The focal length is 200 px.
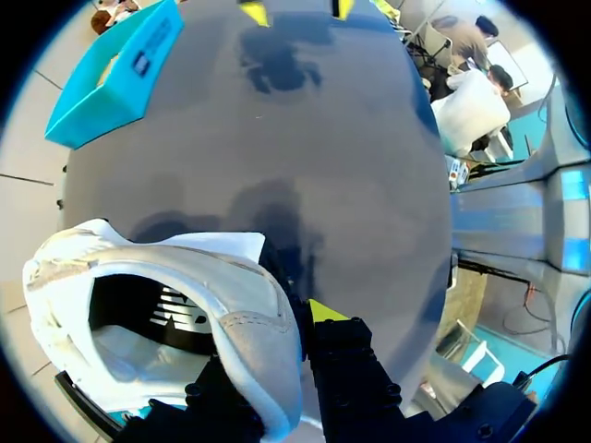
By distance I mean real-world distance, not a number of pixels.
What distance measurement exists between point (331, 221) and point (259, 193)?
0.119m

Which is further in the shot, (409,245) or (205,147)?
(409,245)

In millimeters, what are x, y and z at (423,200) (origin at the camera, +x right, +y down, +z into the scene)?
(250, -49, 315)

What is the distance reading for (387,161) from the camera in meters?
0.307

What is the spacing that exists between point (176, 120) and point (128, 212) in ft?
0.622

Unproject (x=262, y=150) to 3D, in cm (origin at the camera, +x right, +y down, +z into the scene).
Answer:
(-4.8, -11.7, 28.5)

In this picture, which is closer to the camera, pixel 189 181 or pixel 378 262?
pixel 189 181

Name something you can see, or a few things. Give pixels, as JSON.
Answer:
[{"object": "white shoe", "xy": [242, 309]}]

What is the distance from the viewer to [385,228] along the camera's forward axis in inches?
12.08

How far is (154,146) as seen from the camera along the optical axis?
26.5 cm

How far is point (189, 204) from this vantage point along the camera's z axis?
27.5 cm

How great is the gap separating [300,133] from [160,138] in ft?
0.832

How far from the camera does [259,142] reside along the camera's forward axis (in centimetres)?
28.5

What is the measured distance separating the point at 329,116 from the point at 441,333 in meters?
1.955

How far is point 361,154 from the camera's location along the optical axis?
30.2 cm

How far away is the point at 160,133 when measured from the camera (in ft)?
0.871

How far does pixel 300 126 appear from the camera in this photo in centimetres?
29.1
